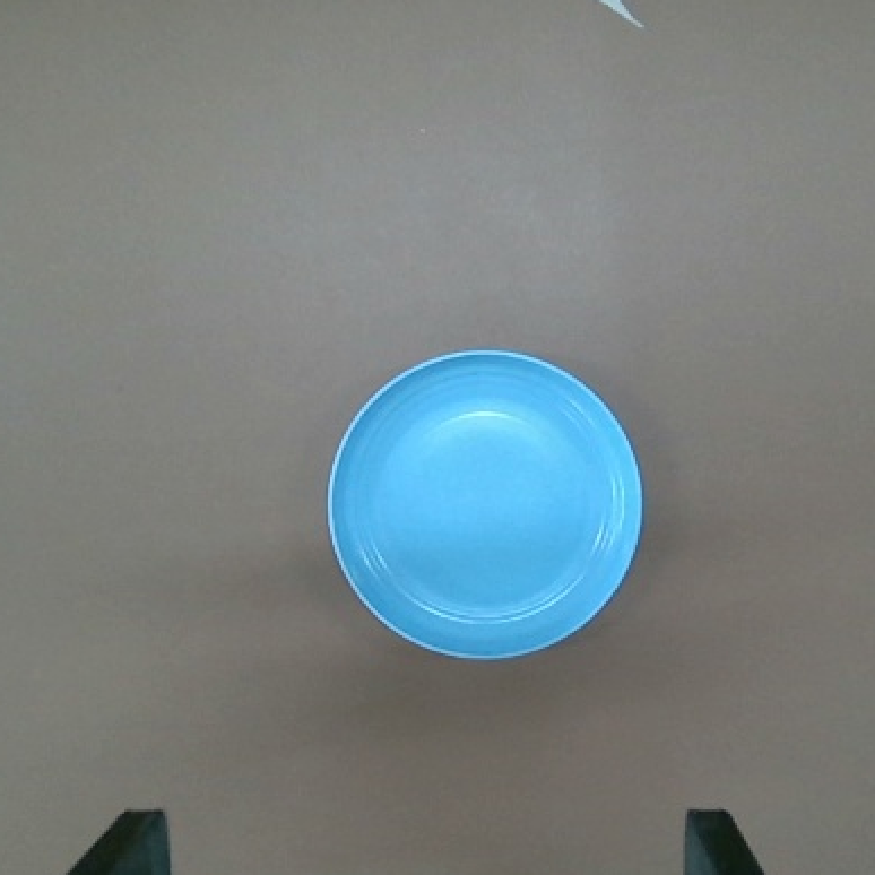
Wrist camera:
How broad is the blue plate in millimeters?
approx. 196 mm
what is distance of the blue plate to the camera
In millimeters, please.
approx. 570 mm
